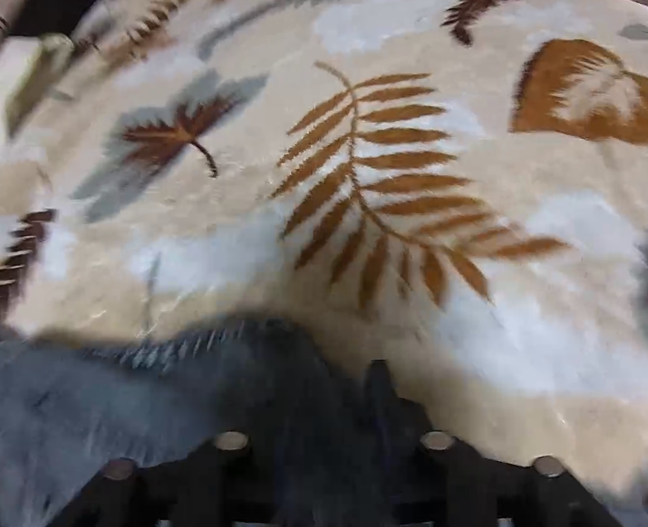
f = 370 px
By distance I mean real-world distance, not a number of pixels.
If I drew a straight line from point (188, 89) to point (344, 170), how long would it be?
Roughly 16.9cm
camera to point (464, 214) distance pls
Roughly 17.5cm
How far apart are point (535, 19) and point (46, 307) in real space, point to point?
Roughly 44.8cm
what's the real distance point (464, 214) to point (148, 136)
Roughly 23.5cm
